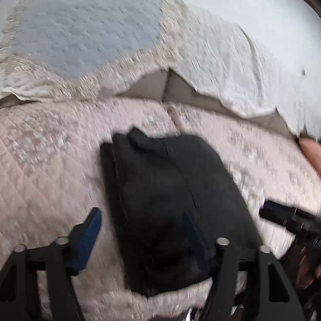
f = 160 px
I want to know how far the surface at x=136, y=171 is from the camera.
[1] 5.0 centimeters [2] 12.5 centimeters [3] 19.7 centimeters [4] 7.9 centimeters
[3] 19.7 centimeters
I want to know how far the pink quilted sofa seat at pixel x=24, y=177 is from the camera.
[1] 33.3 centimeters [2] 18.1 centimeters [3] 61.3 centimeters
[2] 18.1 centimeters
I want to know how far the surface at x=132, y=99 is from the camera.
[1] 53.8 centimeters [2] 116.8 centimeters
[1] 53.8 centimeters
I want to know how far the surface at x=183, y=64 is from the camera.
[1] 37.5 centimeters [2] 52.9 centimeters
[2] 52.9 centimeters
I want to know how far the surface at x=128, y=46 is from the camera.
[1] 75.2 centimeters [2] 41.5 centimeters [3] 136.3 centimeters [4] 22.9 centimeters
[2] 41.5 centimeters
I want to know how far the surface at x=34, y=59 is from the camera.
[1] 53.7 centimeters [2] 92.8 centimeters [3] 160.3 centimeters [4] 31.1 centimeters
[4] 31.1 centimeters
